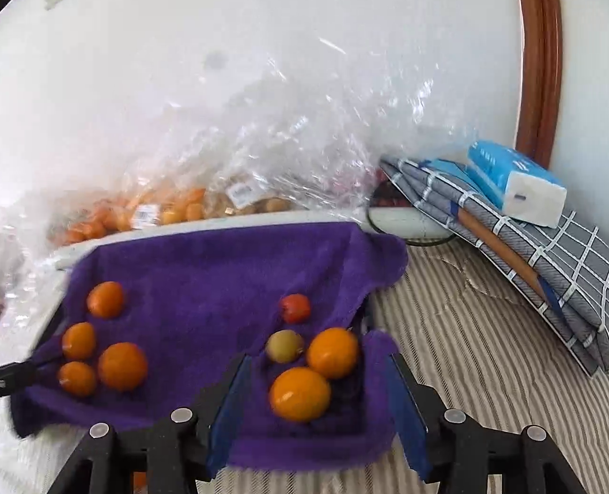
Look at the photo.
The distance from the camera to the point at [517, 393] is 15.2 cm.
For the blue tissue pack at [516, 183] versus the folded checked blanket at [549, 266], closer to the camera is the folded checked blanket.
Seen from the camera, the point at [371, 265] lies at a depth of 22.9 cm.
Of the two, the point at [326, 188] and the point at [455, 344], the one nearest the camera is the point at [455, 344].
